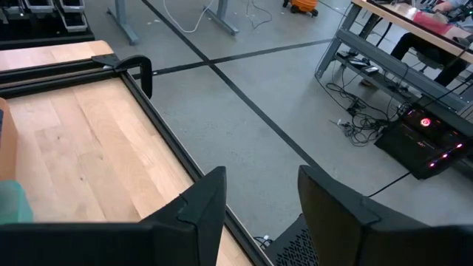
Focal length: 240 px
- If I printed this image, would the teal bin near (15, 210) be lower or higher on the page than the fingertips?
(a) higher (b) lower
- b
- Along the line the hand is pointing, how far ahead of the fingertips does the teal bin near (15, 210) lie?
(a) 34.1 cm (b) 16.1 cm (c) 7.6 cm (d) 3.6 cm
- b
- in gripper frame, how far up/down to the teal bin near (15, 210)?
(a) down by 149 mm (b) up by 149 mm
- a
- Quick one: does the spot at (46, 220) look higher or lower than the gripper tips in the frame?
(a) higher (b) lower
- b
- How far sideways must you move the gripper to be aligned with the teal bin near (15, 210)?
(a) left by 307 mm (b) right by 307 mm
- a
